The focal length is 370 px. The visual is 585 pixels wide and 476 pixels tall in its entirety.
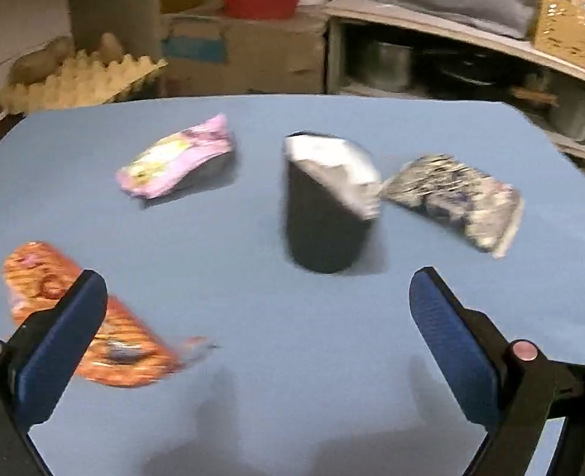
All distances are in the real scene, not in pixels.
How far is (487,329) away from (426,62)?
859 millimetres

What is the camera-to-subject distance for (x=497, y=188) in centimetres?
29.4

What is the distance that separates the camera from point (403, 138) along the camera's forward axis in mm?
378

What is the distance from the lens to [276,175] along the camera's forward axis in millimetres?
323

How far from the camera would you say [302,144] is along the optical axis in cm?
23.4

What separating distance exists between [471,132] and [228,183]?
0.30 metres

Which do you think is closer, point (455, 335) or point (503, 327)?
point (455, 335)

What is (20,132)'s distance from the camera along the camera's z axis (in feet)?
1.16

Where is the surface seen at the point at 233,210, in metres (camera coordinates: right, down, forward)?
(-0.046, -0.021, 0.289)

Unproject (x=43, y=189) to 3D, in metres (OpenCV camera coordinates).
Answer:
(-0.231, -0.036, 0.287)

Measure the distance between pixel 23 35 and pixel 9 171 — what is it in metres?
0.50

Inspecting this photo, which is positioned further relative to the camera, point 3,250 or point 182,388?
point 3,250

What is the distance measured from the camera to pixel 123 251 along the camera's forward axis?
9.78 inches

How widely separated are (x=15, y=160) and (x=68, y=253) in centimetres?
18.1

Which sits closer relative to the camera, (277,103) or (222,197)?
(222,197)

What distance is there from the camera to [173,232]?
26.6cm

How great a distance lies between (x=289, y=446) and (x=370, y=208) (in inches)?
5.24

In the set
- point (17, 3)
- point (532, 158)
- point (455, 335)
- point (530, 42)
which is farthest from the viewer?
point (530, 42)

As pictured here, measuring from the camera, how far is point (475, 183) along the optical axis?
11.71 inches

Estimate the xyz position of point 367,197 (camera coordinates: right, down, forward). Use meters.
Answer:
(0.042, -0.022, 0.203)

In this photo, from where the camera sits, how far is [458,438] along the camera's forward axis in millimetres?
168

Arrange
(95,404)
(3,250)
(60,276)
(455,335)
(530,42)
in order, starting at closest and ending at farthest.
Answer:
(455,335), (95,404), (60,276), (3,250), (530,42)

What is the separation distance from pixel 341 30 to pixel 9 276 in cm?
74.6
